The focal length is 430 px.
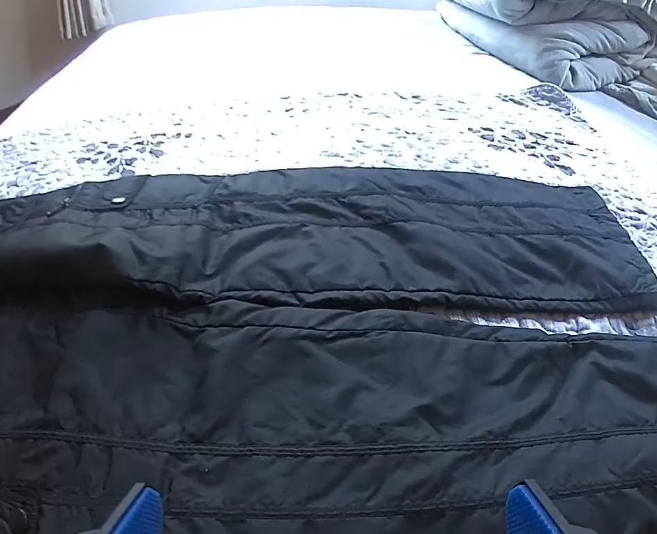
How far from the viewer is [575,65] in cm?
89.0

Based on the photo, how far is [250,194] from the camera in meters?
0.477

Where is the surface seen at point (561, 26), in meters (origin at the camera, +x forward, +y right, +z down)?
(0.889, 0.593, -0.679)

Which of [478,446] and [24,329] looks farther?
[24,329]

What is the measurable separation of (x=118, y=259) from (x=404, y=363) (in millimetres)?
259

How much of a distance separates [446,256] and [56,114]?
876 mm

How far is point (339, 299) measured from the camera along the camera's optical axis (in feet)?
1.197

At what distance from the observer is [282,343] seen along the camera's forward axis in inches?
13.06

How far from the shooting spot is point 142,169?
54.7 cm

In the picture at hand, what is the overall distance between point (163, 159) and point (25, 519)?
48.2 cm

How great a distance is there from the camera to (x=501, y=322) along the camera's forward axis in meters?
0.356

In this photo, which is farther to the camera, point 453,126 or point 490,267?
point 453,126

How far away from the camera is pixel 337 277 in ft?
1.256

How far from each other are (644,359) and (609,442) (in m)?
0.108

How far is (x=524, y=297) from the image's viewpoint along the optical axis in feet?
1.226

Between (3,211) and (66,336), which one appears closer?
(66,336)

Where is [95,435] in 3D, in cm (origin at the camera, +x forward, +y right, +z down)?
(26.6, -17.4, 11.6)

